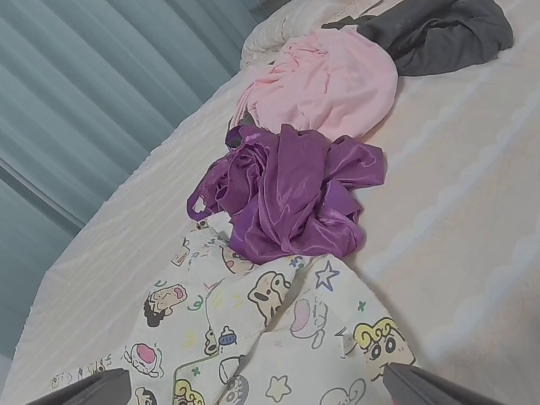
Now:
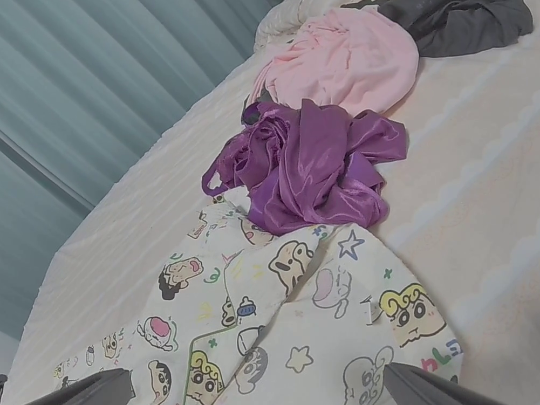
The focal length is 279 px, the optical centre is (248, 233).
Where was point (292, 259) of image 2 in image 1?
[270, 290]
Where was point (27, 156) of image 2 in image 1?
[17, 174]
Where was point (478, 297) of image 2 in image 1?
[452, 329]
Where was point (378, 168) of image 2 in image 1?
[356, 194]
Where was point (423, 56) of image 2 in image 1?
[403, 76]
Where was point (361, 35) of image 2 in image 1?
[339, 58]
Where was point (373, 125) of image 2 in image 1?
[350, 151]
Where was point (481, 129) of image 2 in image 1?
[459, 152]
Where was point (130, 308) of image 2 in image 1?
[118, 333]
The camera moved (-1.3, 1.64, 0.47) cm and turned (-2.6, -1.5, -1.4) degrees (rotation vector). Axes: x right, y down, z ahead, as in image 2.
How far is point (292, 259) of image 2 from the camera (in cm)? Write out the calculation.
Match in image 1: (270, 290)
Lens distortion: small
Corrected for the turn = (270, 290) rotated by (2.6, 1.5, 1.4) degrees = (276, 278)
Disparity in y = 278 − 259 = 19 px
Pixels from centre = 278 − 233 = 45 px
Depth = (focal length × move down − pixels from centre × move ahead) ÷ disparity = (279 × 1.64 − 45 × 0.47) ÷ 19 = (457.56 − 21.15) ÷ 19 = 436.41 ÷ 19 = 23.0 cm
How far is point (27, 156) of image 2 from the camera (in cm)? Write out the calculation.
Match in image 1: (17, 174)
Lens distortion: too large to triangulate
Depth by eye ≈ 130.1 cm
